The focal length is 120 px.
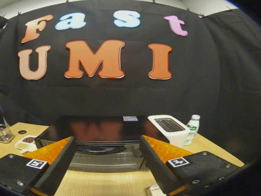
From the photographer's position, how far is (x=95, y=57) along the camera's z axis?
66.4 centimetres

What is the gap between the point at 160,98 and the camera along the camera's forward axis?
77.1 cm

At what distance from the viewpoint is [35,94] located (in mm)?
671

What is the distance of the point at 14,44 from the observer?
1.823ft

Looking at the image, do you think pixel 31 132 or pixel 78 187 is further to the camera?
pixel 31 132

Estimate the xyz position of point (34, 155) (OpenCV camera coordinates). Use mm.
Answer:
(-83, 62, 76)

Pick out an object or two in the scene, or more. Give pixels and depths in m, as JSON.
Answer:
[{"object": "bottle", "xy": [193, 129], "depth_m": 0.519}]

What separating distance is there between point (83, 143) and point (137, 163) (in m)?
0.196

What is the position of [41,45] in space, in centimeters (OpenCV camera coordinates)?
(-57.7, -41.2, 60.4)

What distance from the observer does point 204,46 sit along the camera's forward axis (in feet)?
2.445

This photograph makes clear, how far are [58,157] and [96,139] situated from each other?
0.235 meters

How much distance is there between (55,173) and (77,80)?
698 millimetres

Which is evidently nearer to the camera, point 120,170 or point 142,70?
point 120,170

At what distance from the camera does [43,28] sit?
575 millimetres

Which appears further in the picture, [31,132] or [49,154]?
[31,132]

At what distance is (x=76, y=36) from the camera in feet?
2.045

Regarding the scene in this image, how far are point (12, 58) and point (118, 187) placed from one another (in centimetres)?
113.2

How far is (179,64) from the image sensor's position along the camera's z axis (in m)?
0.745
